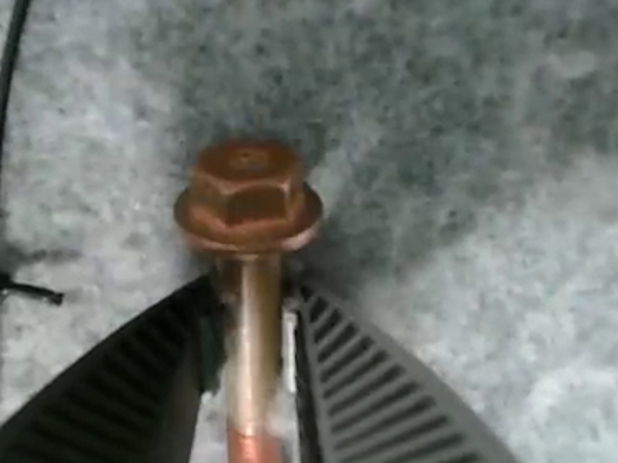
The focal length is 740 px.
The spot at pixel (89,127) is at a depth of 0.10 m.
Measured from the camera, the bolt at (252,348) is 0.11 m away.
Between the spot at pixel (267,17) and the bolt at (252,348), the distance is 0.05 m.
The spot at pixel (424,185) appears at a camera distance of 0.11 m.
The real-world distance between the spot at pixel (89,127) and the spot at pixel (424,185) is approximately 0.05 m.
